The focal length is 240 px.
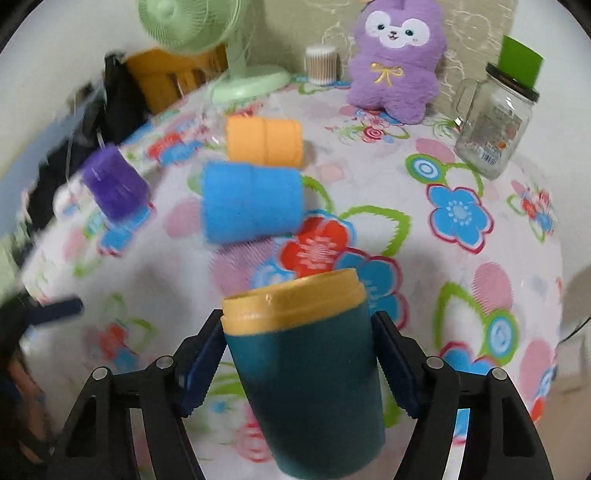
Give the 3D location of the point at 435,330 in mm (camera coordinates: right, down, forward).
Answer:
(107, 68, 151)

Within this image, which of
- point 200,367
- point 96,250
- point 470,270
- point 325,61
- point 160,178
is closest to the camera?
point 200,367

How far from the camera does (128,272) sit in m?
0.20

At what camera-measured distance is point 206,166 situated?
0.16 meters

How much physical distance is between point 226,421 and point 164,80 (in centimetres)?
92.9

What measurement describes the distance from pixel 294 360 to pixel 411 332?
116 millimetres

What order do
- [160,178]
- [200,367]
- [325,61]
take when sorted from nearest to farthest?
[200,367] < [160,178] < [325,61]

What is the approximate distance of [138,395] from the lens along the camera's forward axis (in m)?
0.06

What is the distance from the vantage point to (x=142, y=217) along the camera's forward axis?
239mm

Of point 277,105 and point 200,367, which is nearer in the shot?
point 200,367

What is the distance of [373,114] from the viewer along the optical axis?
12.34 inches

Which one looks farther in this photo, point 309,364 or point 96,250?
point 96,250

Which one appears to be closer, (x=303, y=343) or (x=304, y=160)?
(x=303, y=343)

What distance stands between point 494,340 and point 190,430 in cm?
25.5

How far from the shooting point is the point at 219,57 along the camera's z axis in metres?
0.44

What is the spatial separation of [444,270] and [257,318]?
0.17 metres

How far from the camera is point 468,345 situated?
140mm

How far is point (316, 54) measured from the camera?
33.3cm

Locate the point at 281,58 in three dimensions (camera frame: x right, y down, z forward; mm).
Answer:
(-32, -401, 417)

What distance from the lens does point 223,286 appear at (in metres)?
0.19

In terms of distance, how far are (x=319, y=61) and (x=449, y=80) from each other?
8.99 inches

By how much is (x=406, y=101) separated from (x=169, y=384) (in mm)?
374

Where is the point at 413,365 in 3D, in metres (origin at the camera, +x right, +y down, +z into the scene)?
(0.042, 0.044, 0.070)
